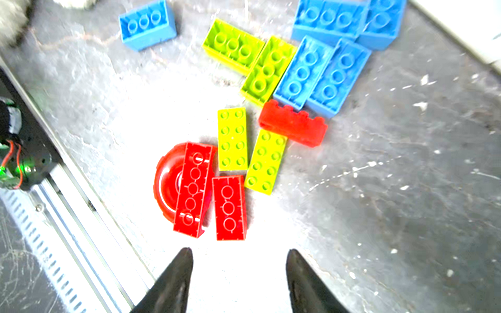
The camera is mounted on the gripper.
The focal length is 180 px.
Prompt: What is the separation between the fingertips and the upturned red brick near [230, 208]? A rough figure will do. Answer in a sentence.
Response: The distance from the fingertips to the upturned red brick near [230, 208] is 10 centimetres.

